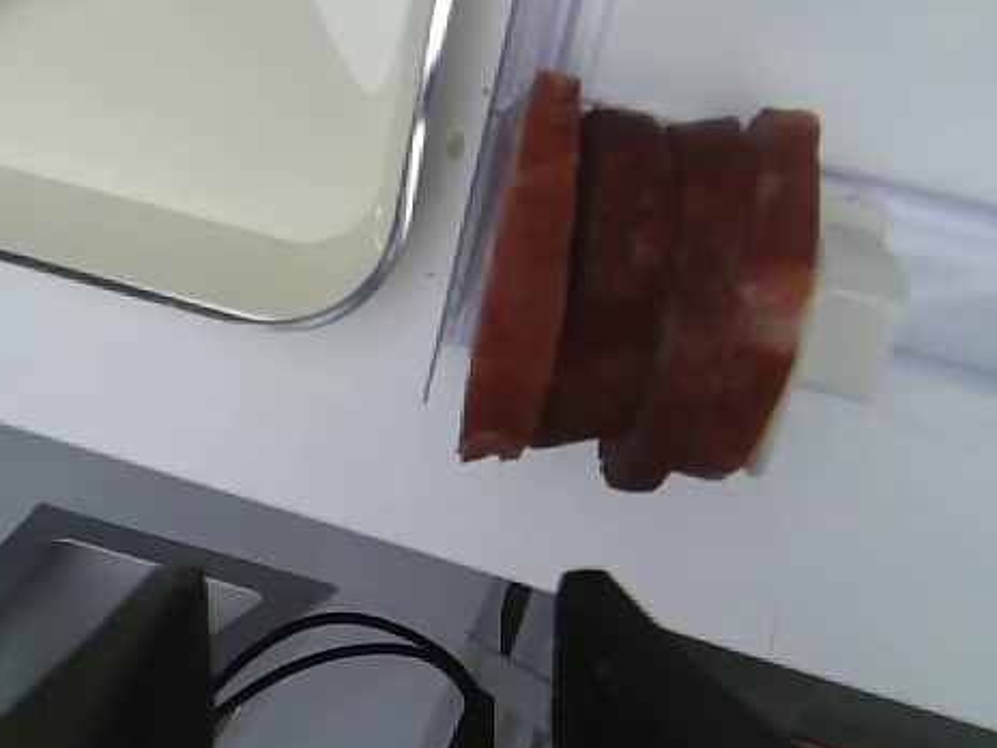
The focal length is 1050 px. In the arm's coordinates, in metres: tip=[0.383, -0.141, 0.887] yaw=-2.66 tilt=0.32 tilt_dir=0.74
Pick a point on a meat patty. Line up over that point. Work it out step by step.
Meat patty: at (529, 274)
Spot straight below the gripper: (484, 425)
Error right in the picture ~ 0.006 m
Error up in the picture ~ 0.026 m
Picture right, in the arm's axes = (cos(yaw), sin(yaw)) = (cos(-2.66), sin(-2.66)) = (-0.886, -0.463)
Picture up, in the arm's axes = (-sin(yaw), cos(yaw)) = (0.463, -0.886)
Move = error right * picture right + error up * picture up = 0.006 * (-0.886, -0.463) + 0.026 * (0.463, -0.886) = (0.007, -0.026) m
Target = tip + move = (0.383, -0.141) + (0.007, -0.026) = (0.390, -0.167) m
Distance to move = sqrt(0.007**2 + (-0.026)**2) = 0.027 m
Lined up before moving (within 0.02 m)? 0.027 >= 0.02, so no
